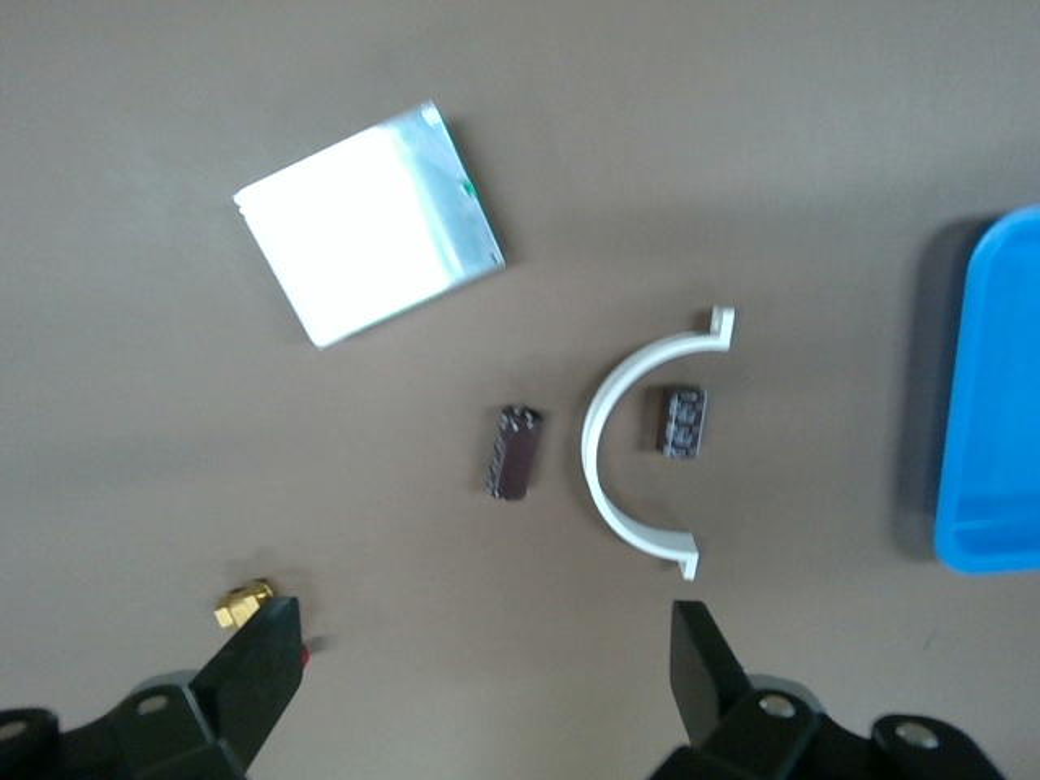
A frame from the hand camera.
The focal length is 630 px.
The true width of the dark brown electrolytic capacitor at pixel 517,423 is 3 cm.
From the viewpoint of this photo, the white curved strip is 46 cm away.
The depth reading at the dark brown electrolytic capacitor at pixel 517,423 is 42 cm.
